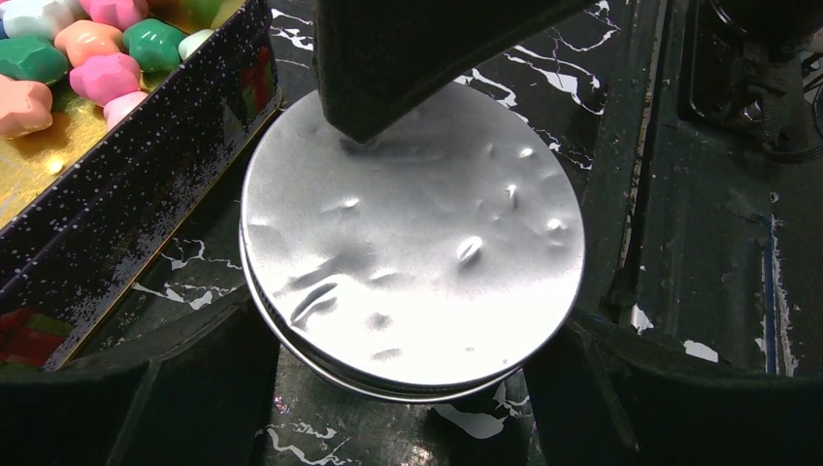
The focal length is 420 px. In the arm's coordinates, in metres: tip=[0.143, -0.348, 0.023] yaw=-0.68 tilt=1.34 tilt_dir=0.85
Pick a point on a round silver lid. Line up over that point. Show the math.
Round silver lid: pixel (412, 230)
Where the gripper would land: (397, 286)
Gap right in the image ≈ -0.006 m (measured parallel to the ground, though from here the point appears right of the landing spot)
Gap up in the image ≈ -0.007 m (measured parallel to the ground, though from here the point appears above the landing spot)
Image right, in the arm's axes = (cos(yaw), sin(yaw)) = (cos(-0.68), sin(-0.68)) = (0.778, -0.629)
Image up, in the arm's axes = (-sin(yaw), cos(yaw)) = (0.629, 0.778)
Move = gap right × image right + gap up × image up = -0.006 × (0.778, -0.629) + (-0.007) × (0.629, 0.778) = (-0.009, -0.002) m
Target = tip + move = (0.143, -0.348) + (-0.009, -0.002) = (0.134, -0.350) m
Distance to move = √((-0.009)² + (-0.002)²) = 0.009 m
Already lined up (within 0.02 m)? 0.009 < 0.02, so yes
